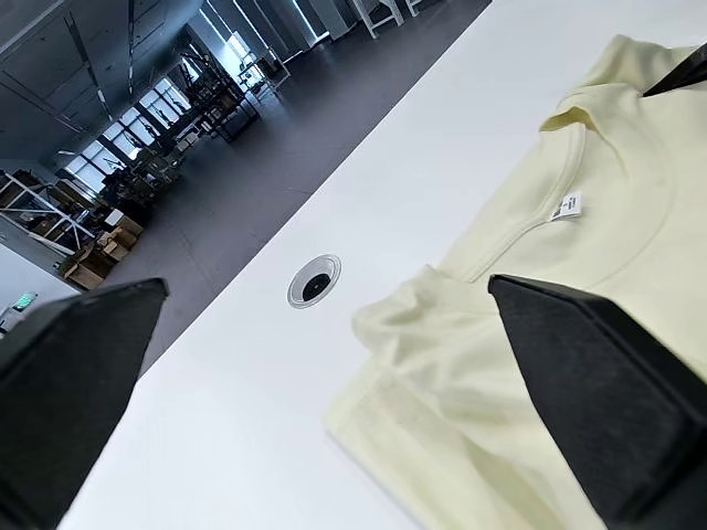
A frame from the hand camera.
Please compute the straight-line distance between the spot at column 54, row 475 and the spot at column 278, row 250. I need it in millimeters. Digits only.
443
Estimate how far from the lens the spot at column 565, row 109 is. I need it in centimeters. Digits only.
28.4
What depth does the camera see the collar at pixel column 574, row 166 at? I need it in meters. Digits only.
0.241
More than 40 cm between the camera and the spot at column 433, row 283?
No.
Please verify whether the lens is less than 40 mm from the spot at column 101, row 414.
No.
